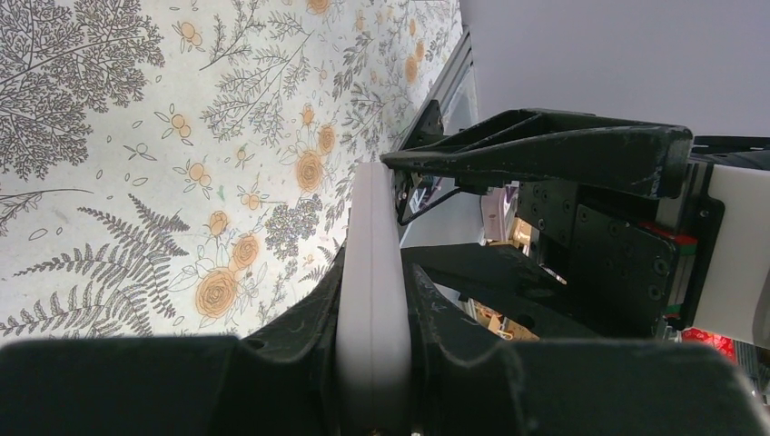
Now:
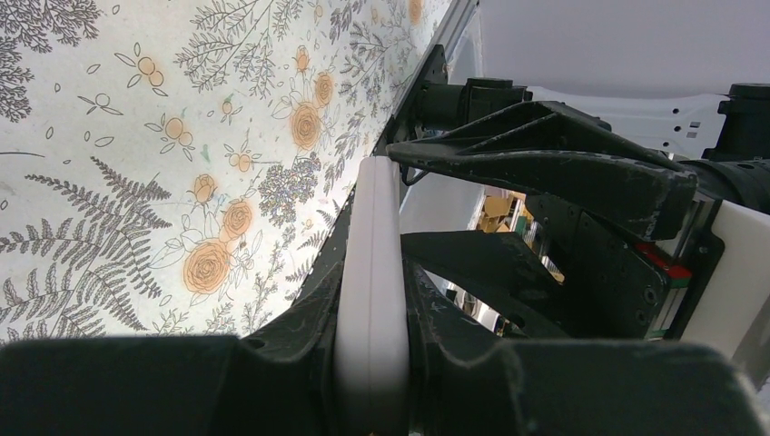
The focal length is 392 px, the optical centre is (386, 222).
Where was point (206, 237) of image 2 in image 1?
[217, 266]
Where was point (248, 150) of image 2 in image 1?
[257, 191]
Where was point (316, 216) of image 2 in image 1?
[317, 252]
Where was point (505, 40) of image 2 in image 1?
[498, 95]
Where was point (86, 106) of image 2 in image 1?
[129, 153]
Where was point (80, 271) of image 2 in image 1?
[111, 289]
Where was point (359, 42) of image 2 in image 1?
[359, 99]
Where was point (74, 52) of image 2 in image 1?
[124, 111]
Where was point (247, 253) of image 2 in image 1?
[252, 283]
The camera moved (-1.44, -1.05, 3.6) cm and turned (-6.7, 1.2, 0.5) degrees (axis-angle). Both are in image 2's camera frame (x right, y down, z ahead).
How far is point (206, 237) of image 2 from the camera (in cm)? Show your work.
Same point in image 1: (217, 266)
Lens distortion: small
Corrected for the turn = (217, 266) rotated by (6.7, -1.2, -0.5) degrees = (208, 222)
Shift in y = 222 - 237 = -15 px
Pixels from centre = 222 - 222 = 0 px
Depth = (focal length × move down - pixels from centre × move ahead) / shift = (392 × (-1.05) - 0 × 3.6) / (-15) = (-411.6 - 0) / (-15) = -411.6 / (-15) = 27.4 cm
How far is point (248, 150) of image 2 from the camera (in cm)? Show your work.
Same point in image 1: (257, 191)
Lens distortion: small
Corrected for the turn = (257, 191) rotated by (6.7, -1.2, -0.5) degrees = (245, 145)
Shift in y = 145 - 150 = -5 px, too small to triangulate
Depth by eye ≈ 29.3 cm
